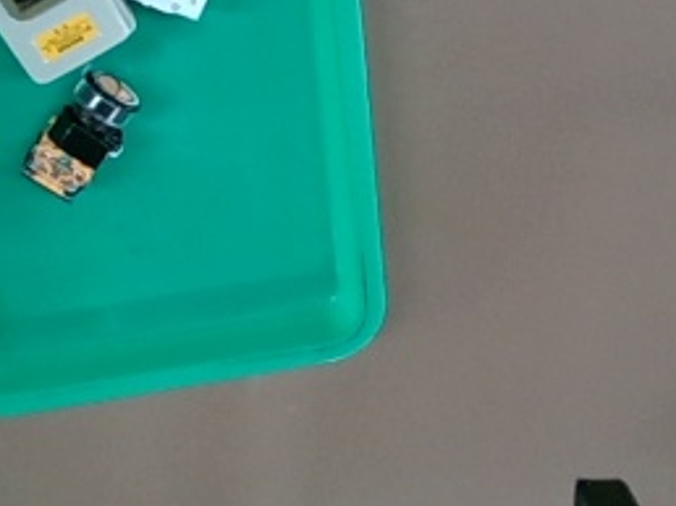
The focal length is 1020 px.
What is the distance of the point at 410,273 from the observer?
2.136 ft

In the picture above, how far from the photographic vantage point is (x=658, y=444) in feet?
2.449

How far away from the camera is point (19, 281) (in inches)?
23.93

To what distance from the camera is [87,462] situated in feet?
2.209

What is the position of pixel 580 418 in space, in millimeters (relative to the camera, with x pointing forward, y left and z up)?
(724, -169, -112)

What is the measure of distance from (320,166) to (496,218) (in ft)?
0.395

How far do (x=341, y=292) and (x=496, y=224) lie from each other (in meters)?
0.107

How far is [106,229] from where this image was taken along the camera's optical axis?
23.70 inches

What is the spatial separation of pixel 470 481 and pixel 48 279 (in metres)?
0.324

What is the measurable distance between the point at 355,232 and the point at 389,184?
36mm

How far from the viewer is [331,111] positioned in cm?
58.9

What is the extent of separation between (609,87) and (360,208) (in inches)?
6.74

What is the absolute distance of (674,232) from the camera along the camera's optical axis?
0.671m

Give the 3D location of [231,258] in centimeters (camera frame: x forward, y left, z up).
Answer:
(62.3, 6.4, -0.2)

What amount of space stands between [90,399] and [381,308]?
0.600 ft

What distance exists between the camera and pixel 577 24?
0.596 metres

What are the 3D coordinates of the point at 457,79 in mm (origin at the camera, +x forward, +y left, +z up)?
(599, -71, 104)

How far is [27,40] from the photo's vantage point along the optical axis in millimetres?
498
